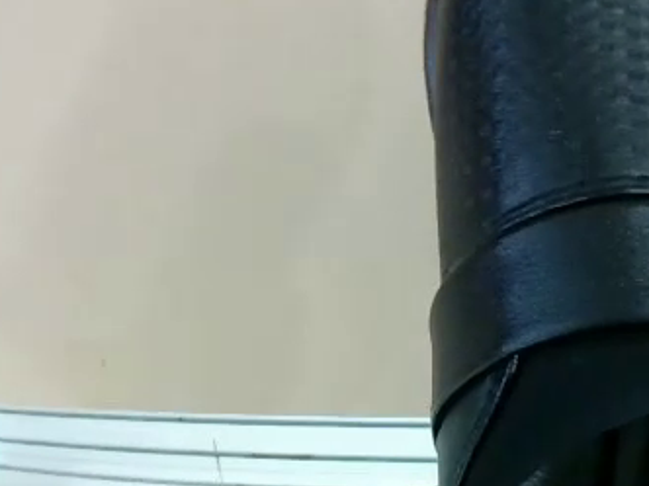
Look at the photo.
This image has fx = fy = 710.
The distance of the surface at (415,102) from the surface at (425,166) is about 3 centimeters.
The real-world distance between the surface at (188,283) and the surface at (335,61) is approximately 13 centimeters.
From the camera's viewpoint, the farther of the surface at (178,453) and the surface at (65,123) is the surface at (178,453).
